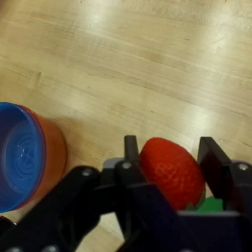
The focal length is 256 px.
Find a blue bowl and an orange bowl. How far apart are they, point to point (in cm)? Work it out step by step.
Blue bowl: pixel (5, 157), depth ≈ 33.1 cm
Orange bowl: pixel (54, 157), depth ≈ 27.8 cm
Difference across the image ≈ 7.8 cm
Depth difference = 33.1 - 27.8 = 5.3 cm
Total distance = √(difference across the image² + depth difference²) = √(7.8² + 5.3²) = 9.4 cm
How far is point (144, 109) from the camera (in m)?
0.27
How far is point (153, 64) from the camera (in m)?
0.28
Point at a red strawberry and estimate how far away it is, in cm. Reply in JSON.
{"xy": [172, 171], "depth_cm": 14.5}
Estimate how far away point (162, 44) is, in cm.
27.4
